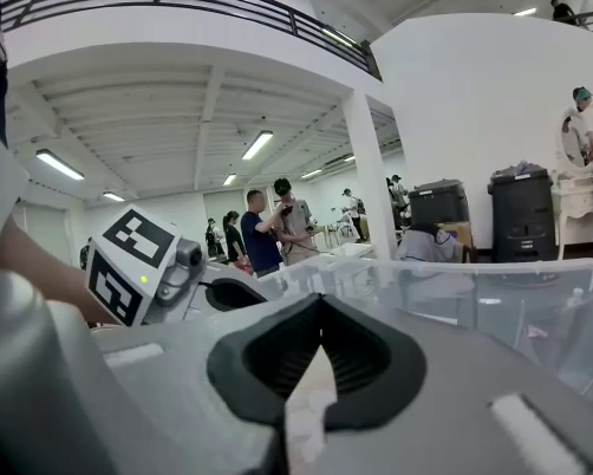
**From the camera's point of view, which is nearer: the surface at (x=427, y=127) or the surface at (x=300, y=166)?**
That's the surface at (x=427, y=127).

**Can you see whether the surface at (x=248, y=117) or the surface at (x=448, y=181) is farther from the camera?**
The surface at (x=248, y=117) is the more distant one.

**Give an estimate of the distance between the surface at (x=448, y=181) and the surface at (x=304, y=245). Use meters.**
approx 1.81 metres

